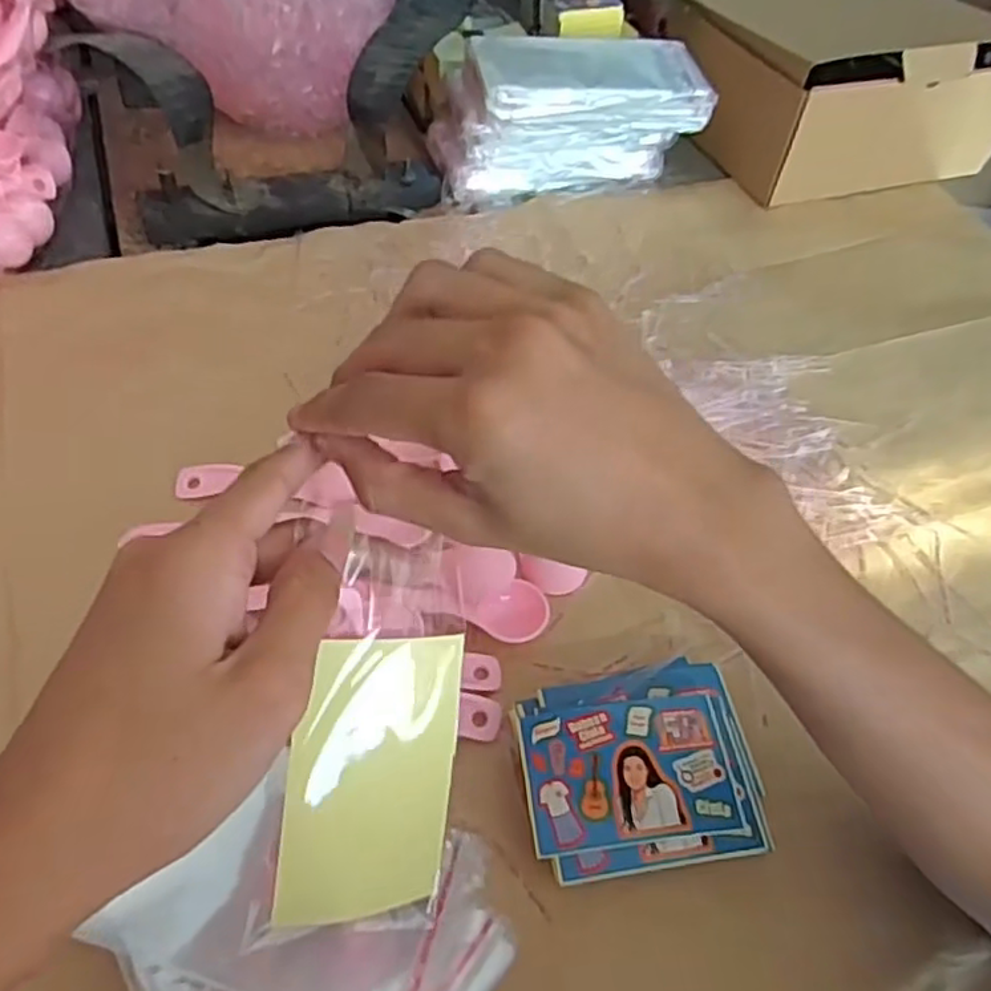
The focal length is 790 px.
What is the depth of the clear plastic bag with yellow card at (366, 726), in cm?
26.5
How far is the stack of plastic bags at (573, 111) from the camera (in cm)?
67.1
